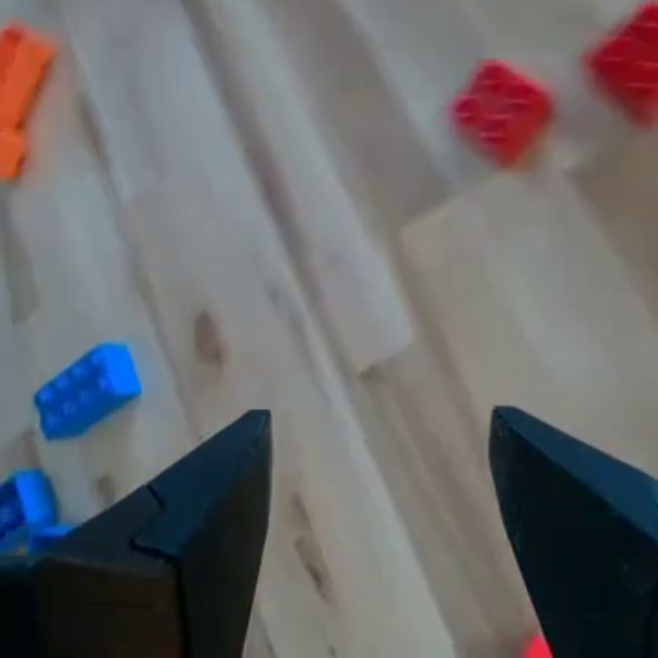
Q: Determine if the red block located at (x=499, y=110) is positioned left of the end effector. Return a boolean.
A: false
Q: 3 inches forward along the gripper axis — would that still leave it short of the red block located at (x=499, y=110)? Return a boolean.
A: true
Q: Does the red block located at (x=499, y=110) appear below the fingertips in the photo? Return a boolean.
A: false
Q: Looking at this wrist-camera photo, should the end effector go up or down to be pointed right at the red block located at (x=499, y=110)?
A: up
